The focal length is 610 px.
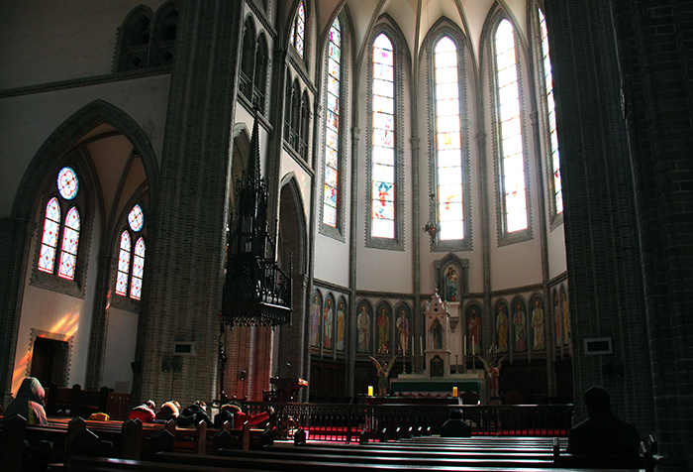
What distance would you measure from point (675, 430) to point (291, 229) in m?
17.5

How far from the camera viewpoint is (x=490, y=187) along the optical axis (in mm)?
24781

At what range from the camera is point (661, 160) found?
4.92 meters

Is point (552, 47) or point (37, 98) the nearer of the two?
point (552, 47)

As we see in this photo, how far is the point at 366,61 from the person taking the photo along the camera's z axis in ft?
88.0

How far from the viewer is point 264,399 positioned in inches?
613

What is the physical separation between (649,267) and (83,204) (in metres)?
18.7

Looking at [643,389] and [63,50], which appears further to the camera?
[63,50]

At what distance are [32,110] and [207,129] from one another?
19.6ft

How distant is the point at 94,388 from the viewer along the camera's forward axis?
62.6 feet

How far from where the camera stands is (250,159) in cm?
1460

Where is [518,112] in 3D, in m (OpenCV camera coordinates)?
(6.92, -4.97, 24.44)

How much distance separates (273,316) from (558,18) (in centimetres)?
926

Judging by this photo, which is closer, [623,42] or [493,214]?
[623,42]

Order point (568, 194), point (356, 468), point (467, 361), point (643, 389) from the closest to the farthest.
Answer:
1. point (356, 468)
2. point (643, 389)
3. point (568, 194)
4. point (467, 361)

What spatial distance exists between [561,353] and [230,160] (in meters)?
12.6

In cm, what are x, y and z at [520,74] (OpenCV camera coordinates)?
(704, -652, 2458)

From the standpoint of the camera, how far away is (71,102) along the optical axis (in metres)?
16.8

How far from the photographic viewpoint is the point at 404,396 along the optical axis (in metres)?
16.2

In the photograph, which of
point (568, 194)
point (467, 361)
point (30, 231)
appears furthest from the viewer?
point (467, 361)

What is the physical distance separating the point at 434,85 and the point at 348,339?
11.9 metres

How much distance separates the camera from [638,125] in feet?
16.9

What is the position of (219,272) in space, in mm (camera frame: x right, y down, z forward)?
(-2936, 834, 13992)
